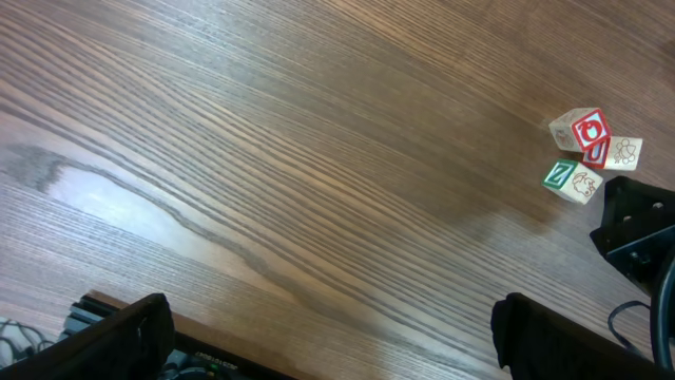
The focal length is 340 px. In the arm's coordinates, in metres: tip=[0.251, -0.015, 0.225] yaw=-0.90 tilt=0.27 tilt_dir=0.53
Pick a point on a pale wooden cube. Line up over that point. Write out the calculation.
Pale wooden cube: pixel (573, 181)
Spot straight below the gripper: (328, 179)
Error right in the image ≈ 0.222 m
Error up in the image ≈ 0.005 m
Image right, in the arm's axes = (cos(yaw), sin(yaw)) = (cos(-0.90), sin(-0.90)) = (0.622, -0.783)
Image up, in the arm's axes = (-sin(yaw), cos(yaw)) = (0.783, 0.622)
Move = error right × image right + error up × image up = 0.222 × (0.622, -0.783) + 0.005 × (0.783, 0.622) = (0.142, -0.171) m
Target = tip + move = (0.251, -0.015) + (0.142, -0.171) = (0.393, -0.186) m
Distance to move = √(0.142² + (-0.171)²) = 0.222 m
Lined up before the move (within 0.02 m)? 0.222 ≥ 0.02, so no
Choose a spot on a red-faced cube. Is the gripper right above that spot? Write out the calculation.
Red-faced cube: pixel (580, 130)
Spot straight below the gripper: (328, 179)
Error right in the image ≈ 0.223 m
Error up in the image ≈ 0.051 m
Image right, in the arm's axes = (cos(yaw), sin(yaw)) = (cos(-0.90), sin(-0.90)) = (0.622, -0.783)
Image up, in the arm's axes = (-sin(yaw), cos(yaw)) = (0.783, 0.622)
Move = error right × image right + error up × image up = 0.223 × (0.622, -0.783) + 0.051 × (0.783, 0.622) = (0.179, -0.143) m
Target = tip + move = (0.251, -0.015) + (0.179, -0.143) = (0.430, -0.158) m
Distance to move = √(0.179² + (-0.143)²) = 0.229 m
Lined up (within 0.02 m)? 0.229 ≥ 0.02, so no
